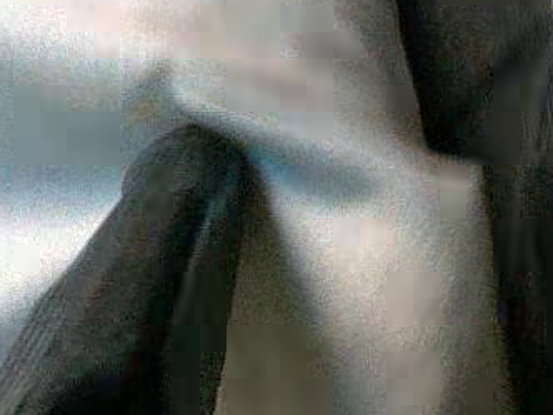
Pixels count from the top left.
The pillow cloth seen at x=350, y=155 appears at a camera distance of 9.3 centimeters.
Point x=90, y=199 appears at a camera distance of 9.8 centimeters.
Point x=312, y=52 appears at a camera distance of 12.4 centimeters.
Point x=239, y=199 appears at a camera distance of 8.8 centimeters.
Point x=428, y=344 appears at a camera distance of 9.0 centimeters.
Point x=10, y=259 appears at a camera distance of 9.4 centimeters.
